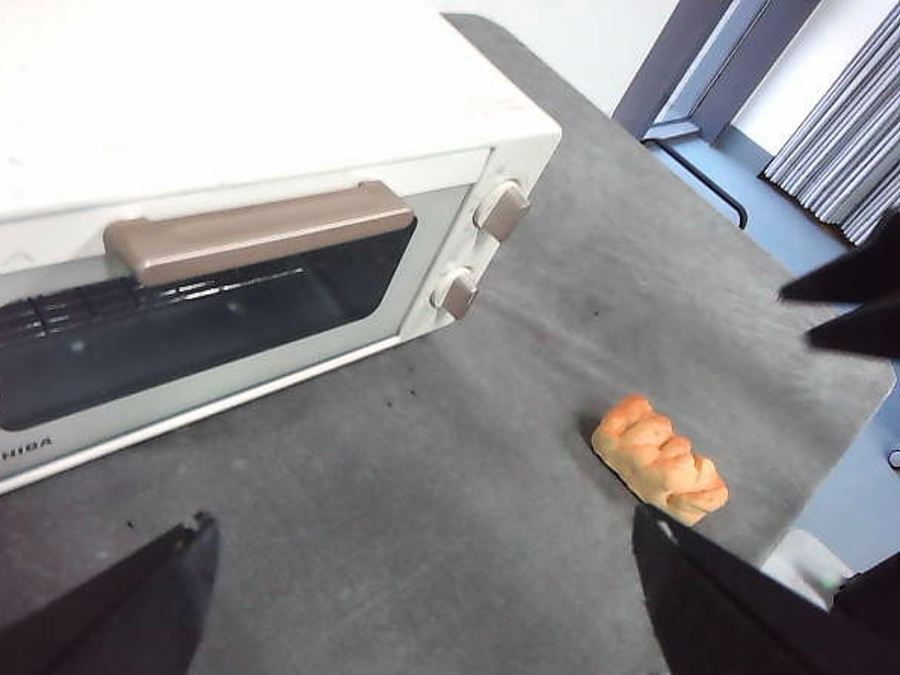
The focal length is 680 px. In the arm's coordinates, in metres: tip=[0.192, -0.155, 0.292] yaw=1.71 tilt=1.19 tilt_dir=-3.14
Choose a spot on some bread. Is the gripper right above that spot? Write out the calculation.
Bread: at (636, 441)
Going straight down, the gripper lands: below the picture
Error right in the picture ≈ 0.243 m
Error up in the picture ≈ 0.269 m
Picture right, in the arm's axes = (cos(yaw), sin(yaw)) = (cos(1.71), sin(1.71)) = (-0.139, 0.990)
Picture up, in the arm's axes = (-sin(yaw), cos(yaw)) = (-0.990, -0.139)
Move = error right · picture right + error up · picture up = 0.243 · (-0.139, 0.990) + 0.269 · (-0.990, -0.139) = (-0.300, 0.203) m
Goal = tip + move = (0.192, -0.155) + (-0.300, 0.203) = (-0.108, 0.048) m
Distance to move = √((-0.300)² + 0.203²) = 0.362 m
Lined up (within 0.02 m)? 0.362 ≥ 0.02, so no
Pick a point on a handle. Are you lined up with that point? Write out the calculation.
Handle: at (169, 249)
Going straight down, the gripper lands: below the picture
Error right in the picture ≈ -0.080 m
Error up in the picture ≈ 0.144 m
Picture right, in the arm's axes = (cos(yaw), sin(yaw)) = (cos(1.71), sin(1.71)) = (-0.139, 0.990)
Picture up, in the arm's axes = (-sin(yaw), cos(yaw)) = (-0.990, -0.139)
Move = error right · picture right + error up · picture up = -0.080 · (-0.139, 0.990) + 0.144 · (-0.990, -0.139) = (-0.131, -0.099) m
Goal = tip + move = (0.192, -0.155) + (-0.131, -0.099) = (0.061, -0.254) m
Distance to move = √((-0.131)² + (-0.099)²) = 0.164 m
Lined up (within 0.02 m)? 0.164 ≥ 0.02, so no
